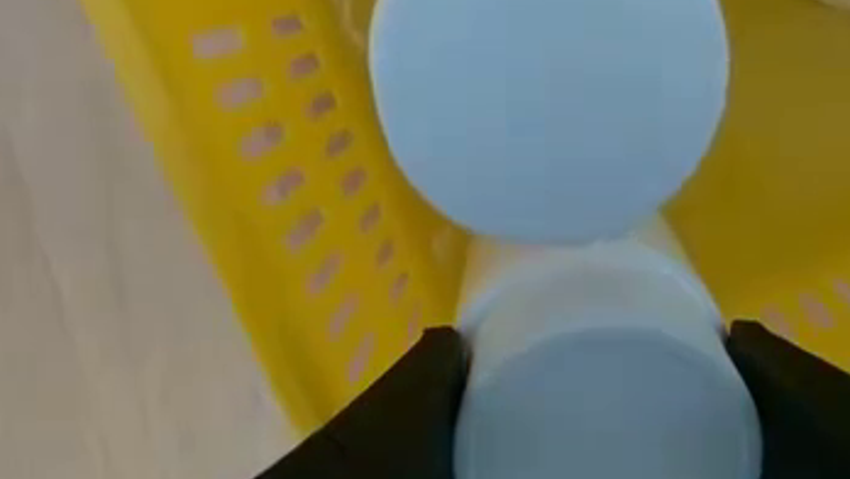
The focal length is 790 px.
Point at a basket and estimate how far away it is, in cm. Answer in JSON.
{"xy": [799, 133], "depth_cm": 15.3}
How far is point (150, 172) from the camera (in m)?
0.149
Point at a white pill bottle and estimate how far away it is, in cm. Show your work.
Pixel: (606, 438)
Edge pixels: (460, 417), (755, 417)
Size in the image = 755 - 460 = 295 px
True size ~ 3.2 cm
Depth = focal length * true size / size in the image = 790 * 3.2 / 295 = 8.6 cm
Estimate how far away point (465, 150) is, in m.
0.077
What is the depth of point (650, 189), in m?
0.079
